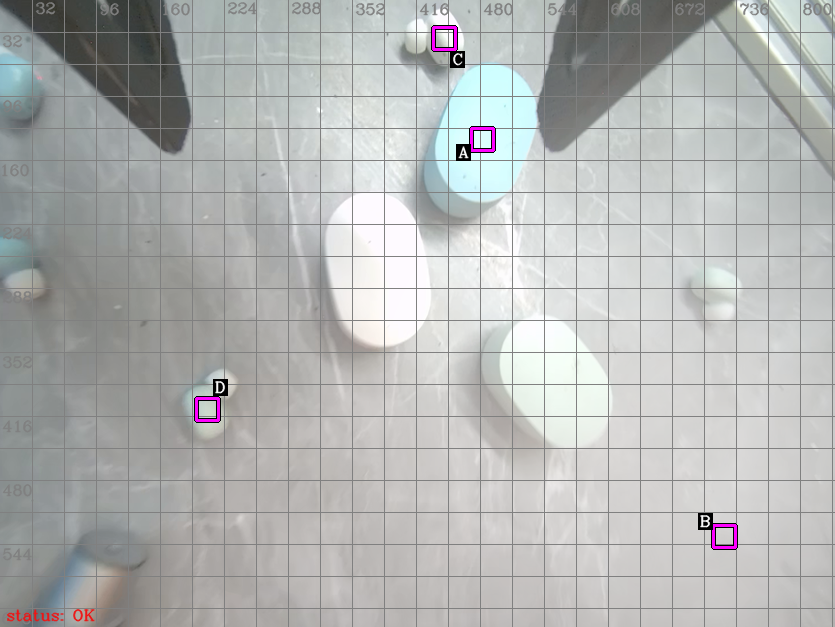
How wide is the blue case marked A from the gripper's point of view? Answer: 4.0 cm
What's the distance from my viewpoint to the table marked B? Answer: 20.2 cm
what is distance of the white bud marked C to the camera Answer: 17.6 cm
